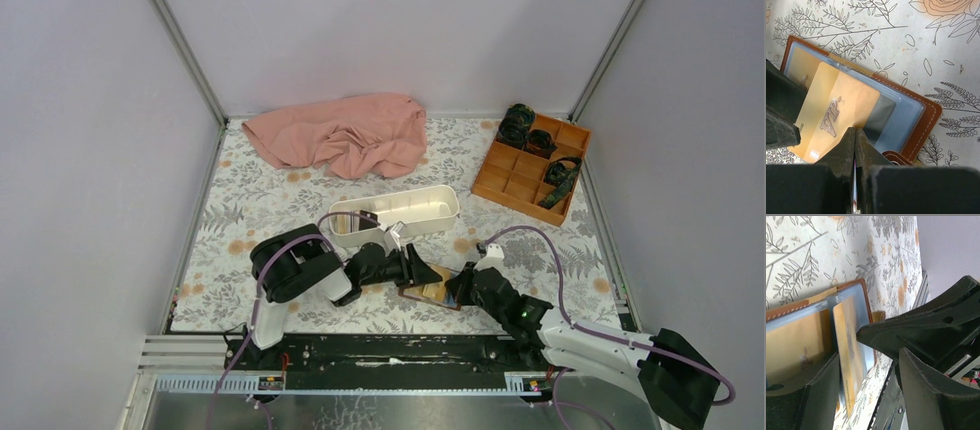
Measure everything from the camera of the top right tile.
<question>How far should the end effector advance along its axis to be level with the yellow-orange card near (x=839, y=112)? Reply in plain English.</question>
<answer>The remaining forward travel before the fingers are even with the yellow-orange card near (x=839, y=112) is 0.016m.</answer>
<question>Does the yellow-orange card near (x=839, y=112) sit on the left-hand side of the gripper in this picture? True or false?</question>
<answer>True</answer>
